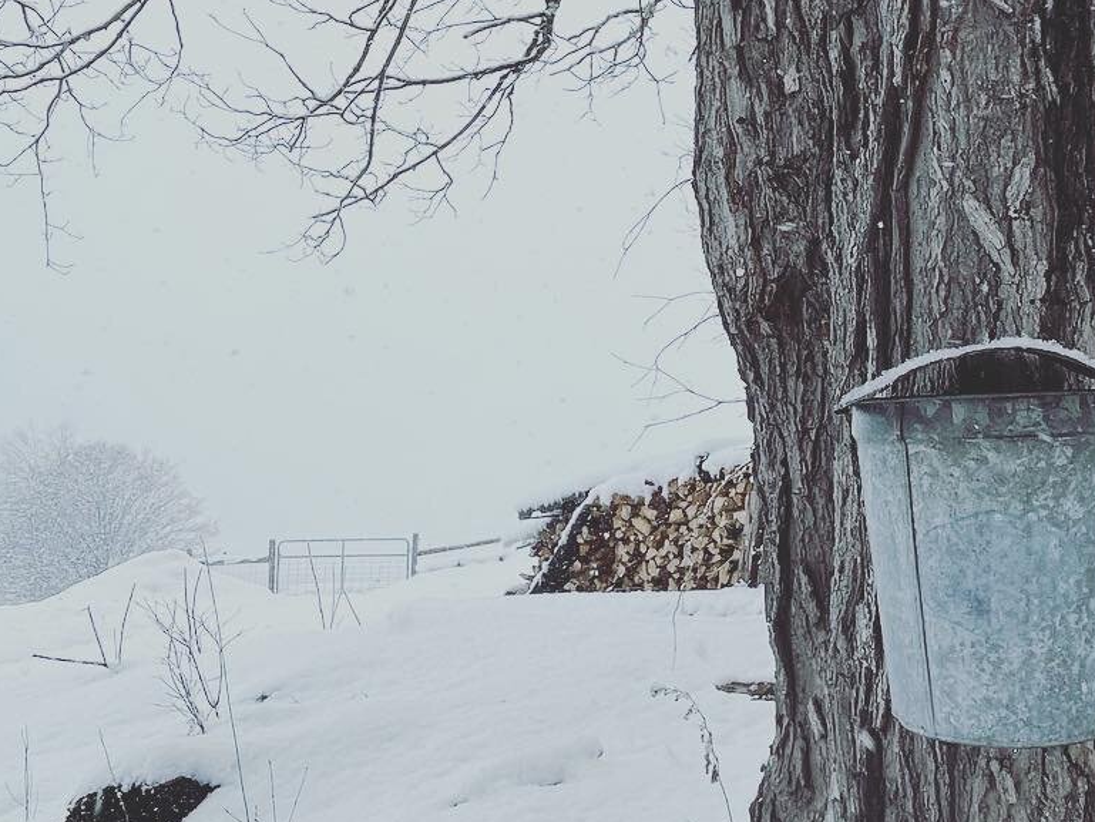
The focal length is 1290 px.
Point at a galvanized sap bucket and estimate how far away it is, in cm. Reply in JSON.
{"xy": [997, 542], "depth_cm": 112.3}
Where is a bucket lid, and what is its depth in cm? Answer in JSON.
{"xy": [997, 349], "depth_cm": 117.9}
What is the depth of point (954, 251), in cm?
135.0
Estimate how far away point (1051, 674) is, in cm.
113.2
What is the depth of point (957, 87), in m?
1.358
